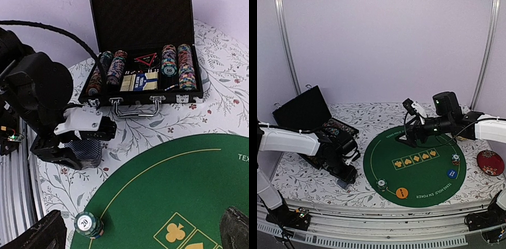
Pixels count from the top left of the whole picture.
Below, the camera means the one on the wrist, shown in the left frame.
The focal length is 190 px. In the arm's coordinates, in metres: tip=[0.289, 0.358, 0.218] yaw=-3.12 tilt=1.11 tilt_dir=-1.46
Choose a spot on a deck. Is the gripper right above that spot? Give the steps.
Deck: at (85, 151)
Going straight down, the gripper lands at: (169, 238)
Gap right in the image ≈ -0.137 m
Gap up in the image ≈ 0.154 m
Image right, in the arm's axes = (cos(yaw), sin(yaw)) = (cos(-3.12), sin(-3.12)) = (-1.000, -0.022)
Image up, in the arm's axes = (-sin(yaw), cos(yaw)) = (0.022, -1.000)
Move = gap right × image right + gap up × image up = -0.137 × (-1.000, -0.022) + 0.154 × (0.022, -1.000) = (0.140, -0.151) m
Target = tip + move = (0.289, 0.358) + (0.140, -0.151) = (0.429, 0.207) m
Length of the move = √(0.140² + (-0.151)²) = 0.206 m
Lined up (within 0.02 m)? 0.206 ≥ 0.02, so no
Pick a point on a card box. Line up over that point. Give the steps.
Card box: at (141, 81)
Going straight down, the gripper lands at: (169, 238)
Gap right in the image ≈ -0.032 m
Gap up in the image ≈ 0.340 m
Image right, in the arm's axes = (cos(yaw), sin(yaw)) = (cos(-3.12), sin(-3.12)) = (-1.000, -0.022)
Image up, in the arm's axes = (-sin(yaw), cos(yaw)) = (0.022, -1.000)
Move = gap right × image right + gap up × image up = -0.032 × (-1.000, -0.022) + 0.340 × (0.022, -1.000) = (0.039, -0.339) m
Target = tip + move = (0.289, 0.358) + (0.039, -0.339) = (0.328, 0.019) m
Length of the move = √(0.039² + (-0.339)²) = 0.341 m
Lined up before the move (within 0.02 m)? 0.341 ≥ 0.02, so no
